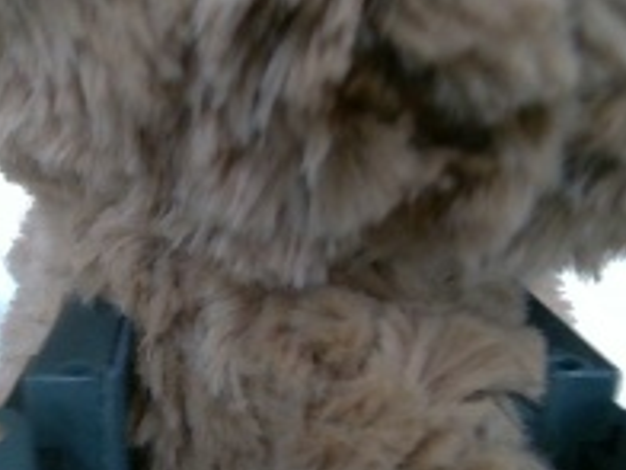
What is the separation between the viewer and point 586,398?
0.249 feet

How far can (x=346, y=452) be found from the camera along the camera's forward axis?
70mm

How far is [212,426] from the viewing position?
0.244 ft

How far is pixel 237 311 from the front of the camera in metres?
0.07

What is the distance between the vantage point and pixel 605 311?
1.224 feet

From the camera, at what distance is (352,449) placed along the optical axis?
0.07 meters

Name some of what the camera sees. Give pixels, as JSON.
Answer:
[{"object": "fur", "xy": [327, 199]}]

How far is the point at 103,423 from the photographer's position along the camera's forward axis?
6.9 cm

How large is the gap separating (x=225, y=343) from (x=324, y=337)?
1.1cm

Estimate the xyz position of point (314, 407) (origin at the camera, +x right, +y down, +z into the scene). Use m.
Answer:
(0.000, 0.018, 0.071)

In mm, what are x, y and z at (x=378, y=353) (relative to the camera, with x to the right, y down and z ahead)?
(7, 12, 73)

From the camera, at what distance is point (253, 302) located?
0.07 metres
